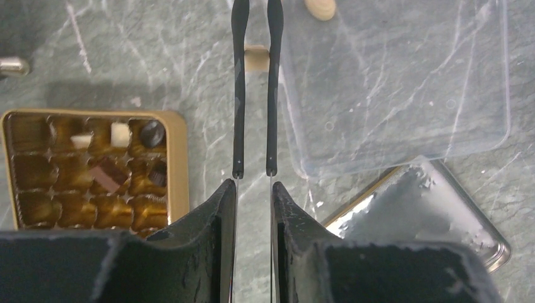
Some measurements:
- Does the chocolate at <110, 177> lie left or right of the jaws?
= left
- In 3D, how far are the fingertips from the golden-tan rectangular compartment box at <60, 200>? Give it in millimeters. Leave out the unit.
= 280
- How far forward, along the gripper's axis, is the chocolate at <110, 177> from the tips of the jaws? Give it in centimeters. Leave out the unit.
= 8.1
